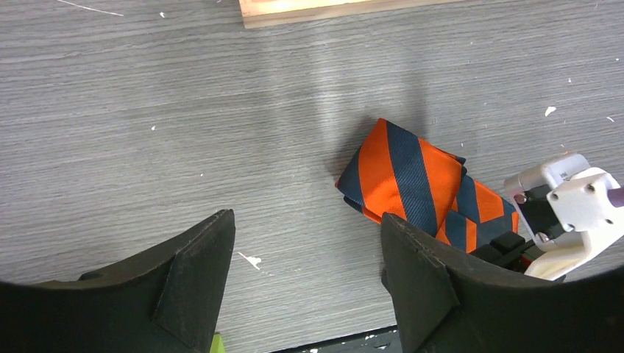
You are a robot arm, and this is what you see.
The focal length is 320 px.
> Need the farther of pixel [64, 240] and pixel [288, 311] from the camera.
pixel [288, 311]
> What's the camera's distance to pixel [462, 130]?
25.9 centimetres
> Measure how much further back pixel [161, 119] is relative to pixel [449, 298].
14.2 centimetres
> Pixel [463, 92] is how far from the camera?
24.9 centimetres
